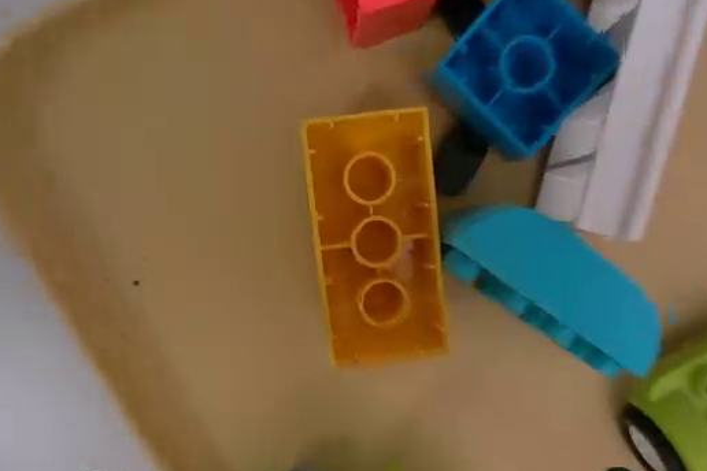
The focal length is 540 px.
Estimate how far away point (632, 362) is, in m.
0.144
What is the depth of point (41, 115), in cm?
15.7
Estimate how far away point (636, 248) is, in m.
0.172
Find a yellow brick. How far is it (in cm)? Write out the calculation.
Position in the image: (408, 243)
Edge pixels: (364, 113), (386, 360)
Span in the image = √((386 − 364)² + (360 − 113)²) = 248 px
Physical span ≈ 6.7 cm
Depth = focal length × physical span / span in the image = 540 × 6.7 / 248 = 14.6 cm
